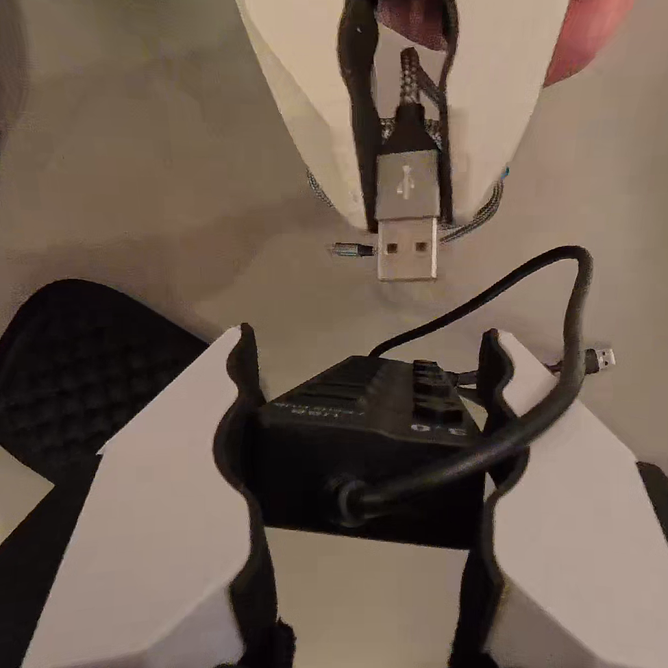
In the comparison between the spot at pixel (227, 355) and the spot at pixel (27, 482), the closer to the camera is the spot at pixel (227, 355).
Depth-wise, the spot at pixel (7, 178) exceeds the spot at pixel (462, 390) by 0.07 m.
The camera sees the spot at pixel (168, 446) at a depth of 0.09 m.
